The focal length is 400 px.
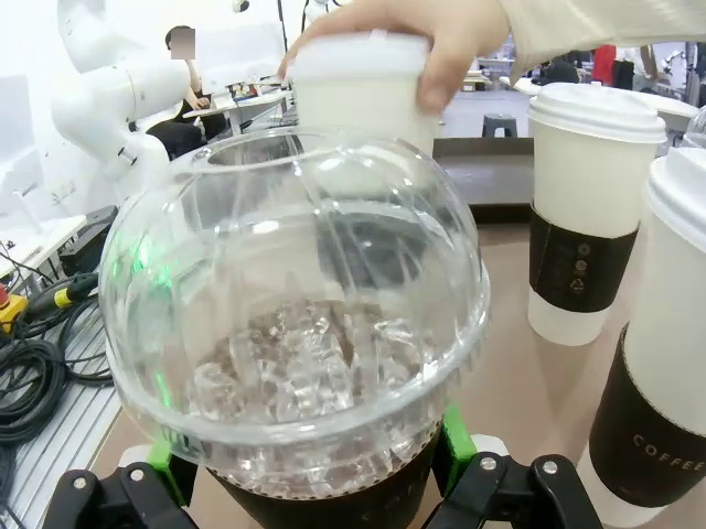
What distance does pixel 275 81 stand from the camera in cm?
217.0

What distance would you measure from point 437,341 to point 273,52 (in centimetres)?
246.2

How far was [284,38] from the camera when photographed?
2112mm

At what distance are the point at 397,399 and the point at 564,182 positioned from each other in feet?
0.592

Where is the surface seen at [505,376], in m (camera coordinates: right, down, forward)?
(0.099, 0.066, 0.241)

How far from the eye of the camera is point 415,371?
0.255ft

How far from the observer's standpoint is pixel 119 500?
7.4cm

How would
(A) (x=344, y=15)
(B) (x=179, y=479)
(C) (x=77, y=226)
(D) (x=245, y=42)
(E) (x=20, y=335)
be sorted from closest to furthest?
(B) (x=179, y=479)
(A) (x=344, y=15)
(E) (x=20, y=335)
(C) (x=77, y=226)
(D) (x=245, y=42)

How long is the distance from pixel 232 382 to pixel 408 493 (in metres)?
0.062

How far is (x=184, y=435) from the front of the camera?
7.0 centimetres

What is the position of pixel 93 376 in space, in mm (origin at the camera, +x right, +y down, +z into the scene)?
(-367, 143, 468)

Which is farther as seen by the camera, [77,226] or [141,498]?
[77,226]

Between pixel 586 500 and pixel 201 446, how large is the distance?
3.38 inches

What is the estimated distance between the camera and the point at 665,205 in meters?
0.088

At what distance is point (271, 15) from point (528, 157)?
212.4 centimetres

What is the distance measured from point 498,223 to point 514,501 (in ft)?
1.226

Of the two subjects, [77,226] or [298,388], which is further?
[77,226]

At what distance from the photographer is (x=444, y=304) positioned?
0.082 m

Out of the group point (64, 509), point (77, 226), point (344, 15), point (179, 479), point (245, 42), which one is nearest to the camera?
point (64, 509)

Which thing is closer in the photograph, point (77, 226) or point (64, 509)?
point (64, 509)

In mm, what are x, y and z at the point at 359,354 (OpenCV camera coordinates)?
(1, 16, 77)

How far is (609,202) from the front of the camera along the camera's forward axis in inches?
7.29

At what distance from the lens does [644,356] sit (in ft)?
0.358
